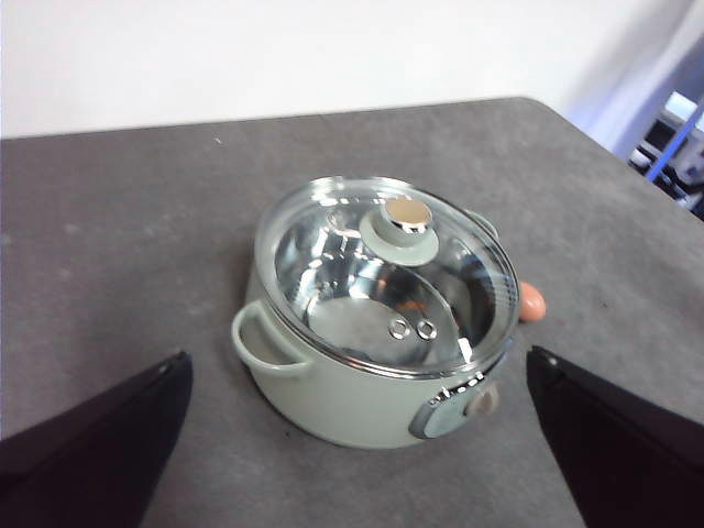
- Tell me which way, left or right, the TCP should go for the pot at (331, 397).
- Left
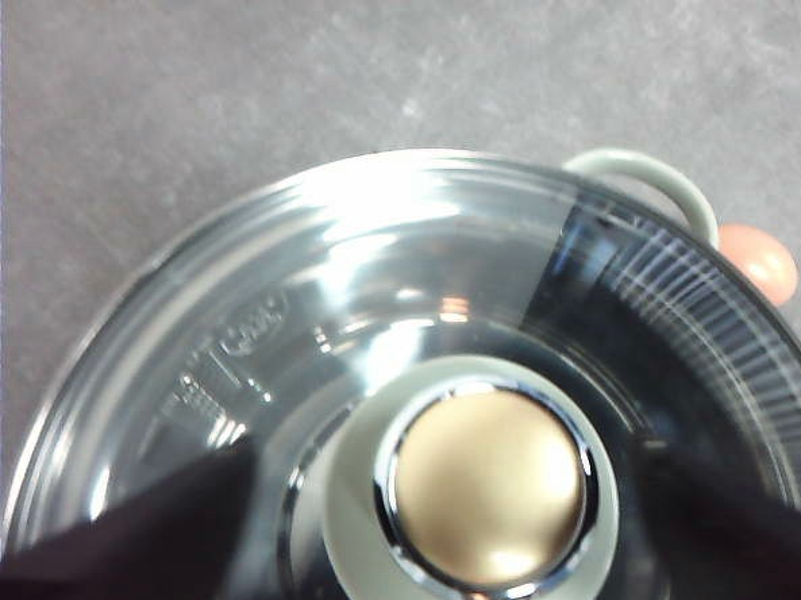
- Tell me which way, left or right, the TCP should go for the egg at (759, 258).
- Right
